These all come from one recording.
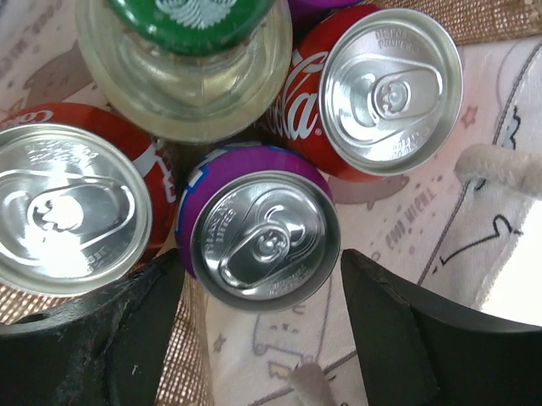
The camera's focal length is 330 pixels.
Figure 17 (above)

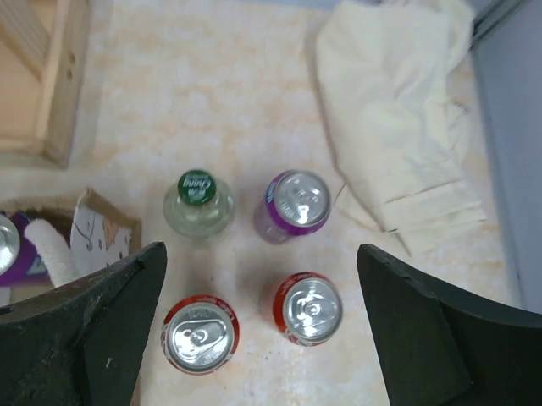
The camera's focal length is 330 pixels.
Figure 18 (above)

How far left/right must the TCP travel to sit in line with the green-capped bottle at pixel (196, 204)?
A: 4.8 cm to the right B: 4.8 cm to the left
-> B
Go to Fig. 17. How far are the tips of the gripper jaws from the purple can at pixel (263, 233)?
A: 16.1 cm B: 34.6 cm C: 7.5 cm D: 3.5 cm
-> D
